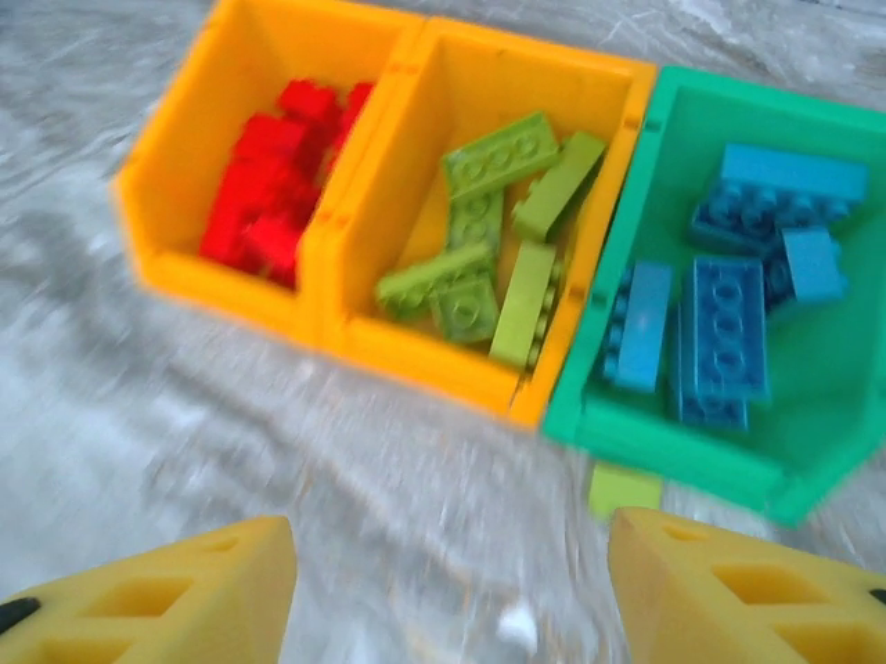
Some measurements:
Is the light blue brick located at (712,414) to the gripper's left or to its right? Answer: Right
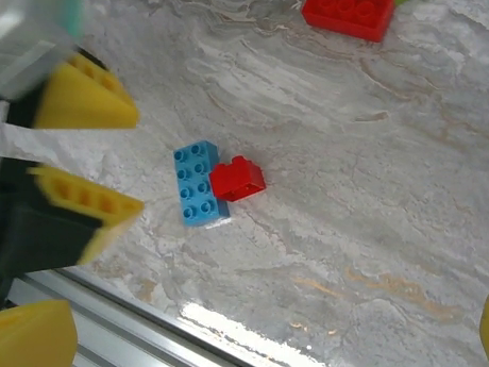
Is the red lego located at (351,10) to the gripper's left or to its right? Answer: Right
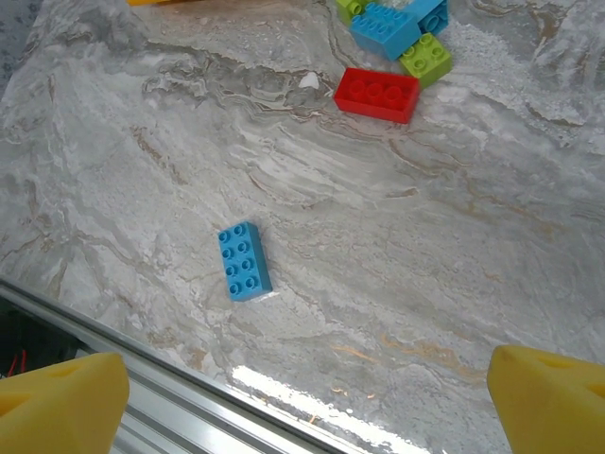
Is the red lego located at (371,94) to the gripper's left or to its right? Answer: Right
